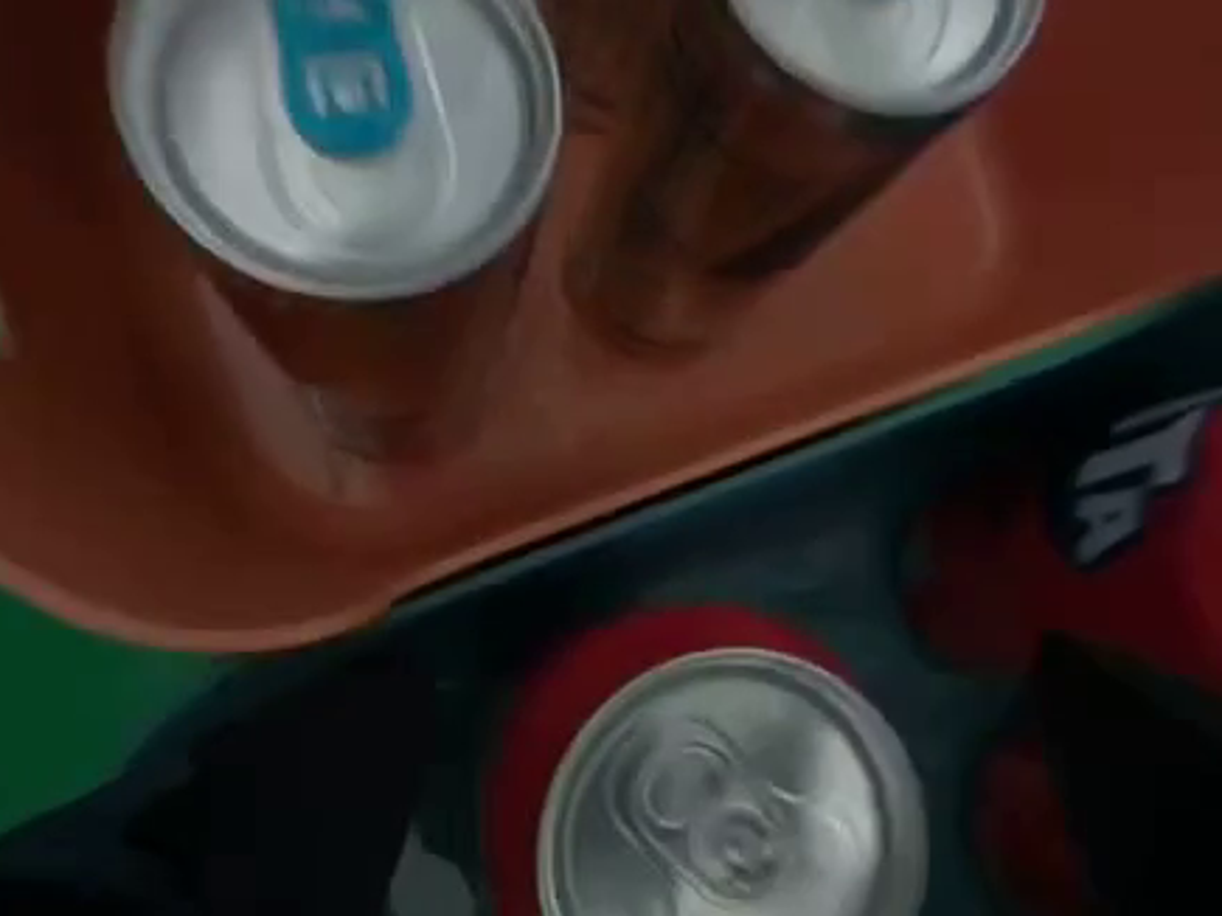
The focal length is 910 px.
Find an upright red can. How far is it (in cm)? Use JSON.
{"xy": [698, 816], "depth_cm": 12.9}
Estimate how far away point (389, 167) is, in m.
0.12
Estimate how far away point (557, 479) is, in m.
0.24
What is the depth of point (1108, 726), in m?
0.09
